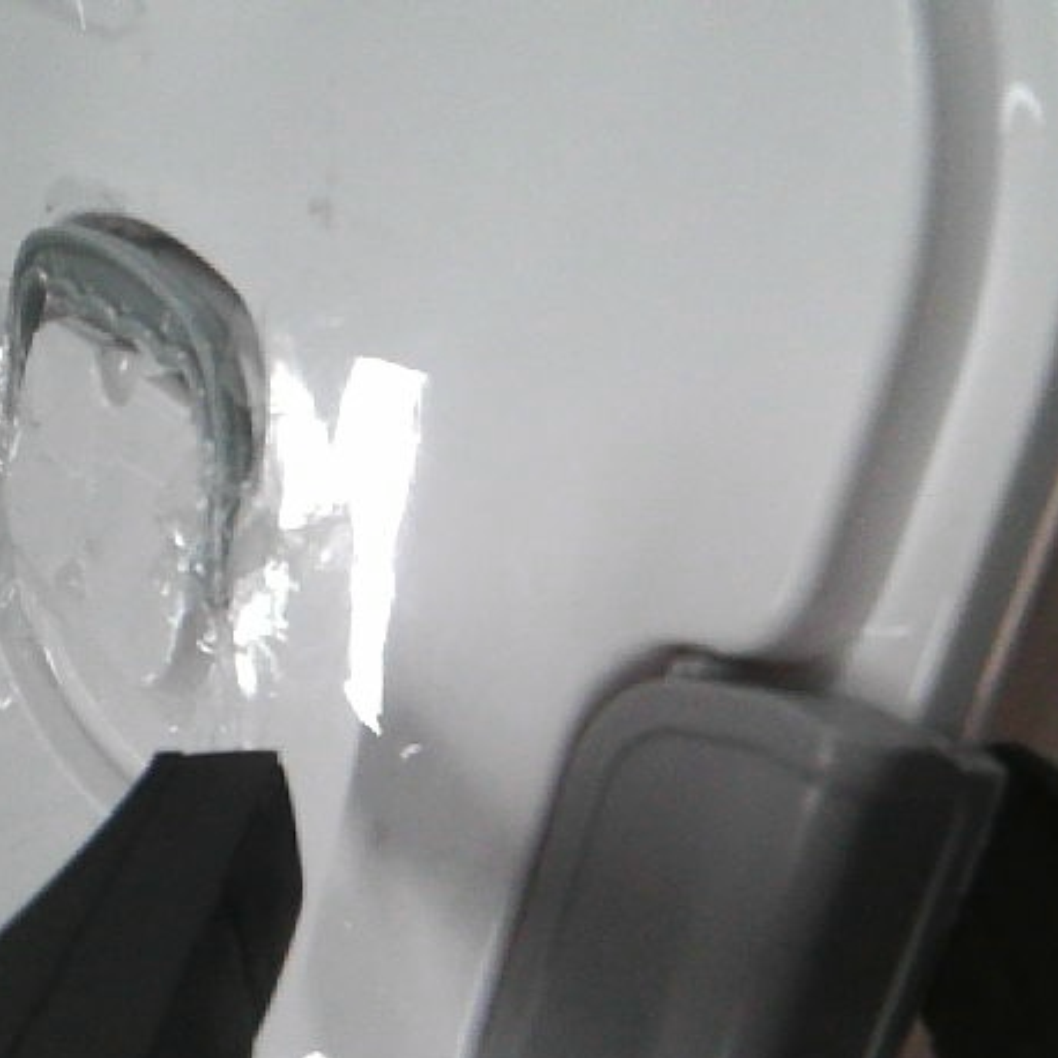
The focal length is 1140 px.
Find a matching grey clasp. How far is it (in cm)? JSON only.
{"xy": [749, 902], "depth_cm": 8.8}
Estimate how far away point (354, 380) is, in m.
0.140
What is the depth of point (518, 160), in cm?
11.9
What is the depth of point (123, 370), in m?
0.193
